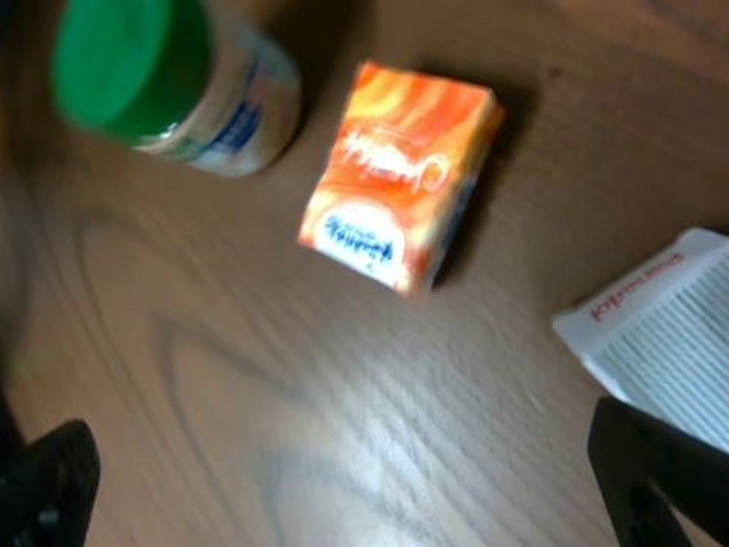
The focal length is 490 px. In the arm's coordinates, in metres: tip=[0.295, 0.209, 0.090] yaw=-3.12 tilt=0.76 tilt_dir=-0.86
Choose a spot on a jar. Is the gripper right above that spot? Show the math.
Jar: pixel (173, 81)
Where the gripper would land: (471, 398)
Offset right in the picture ≈ -0.080 m
Offset up in the picture ≈ 0.110 m
Picture right, in the arm's axes = (cos(yaw), sin(yaw)) = (cos(-3.12), sin(-3.12)) = (-1.000, -0.022)
Picture up, in the arm's axes = (-sin(yaw), cos(yaw)) = (0.022, -1.000)
Move = offset right × picture right + offset up × picture up = -0.080 × (-1.000, -0.022) + 0.110 × (0.022, -1.000) = (0.082, -0.108) m
New position = tip + move = (0.295, 0.209) + (0.082, -0.108) = (0.377, 0.101) m
Distance to move = √(0.082² + (-0.108)²) = 0.136 m
Lined up (within 0.02 m)? 0.136 ≥ 0.02, so no
